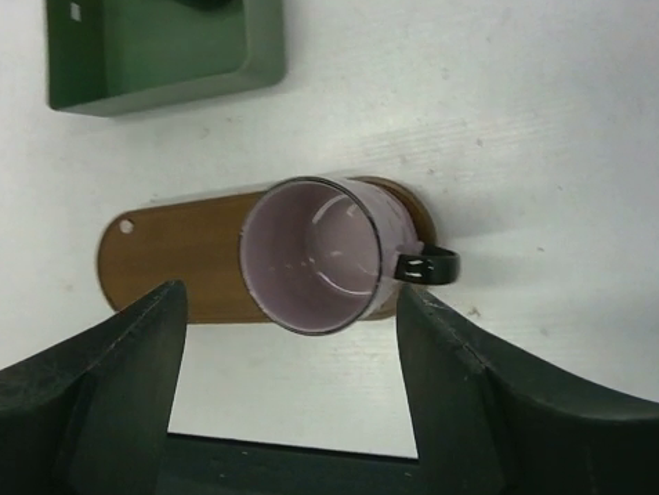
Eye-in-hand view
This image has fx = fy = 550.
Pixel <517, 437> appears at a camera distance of 7.1 cm.
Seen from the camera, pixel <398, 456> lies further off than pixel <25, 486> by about 35.2 cm.
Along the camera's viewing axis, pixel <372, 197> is 31.0 cm out.
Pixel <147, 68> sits 47.6 cm from the camera.
